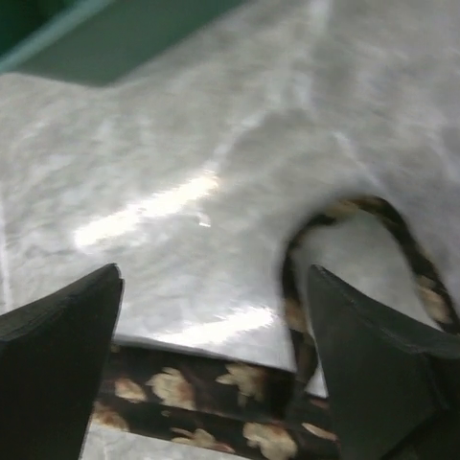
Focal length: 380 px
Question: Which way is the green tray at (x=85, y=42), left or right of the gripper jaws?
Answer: left

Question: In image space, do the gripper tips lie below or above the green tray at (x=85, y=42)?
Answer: below

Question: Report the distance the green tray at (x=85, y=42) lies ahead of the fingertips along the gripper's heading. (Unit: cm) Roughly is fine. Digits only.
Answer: 9

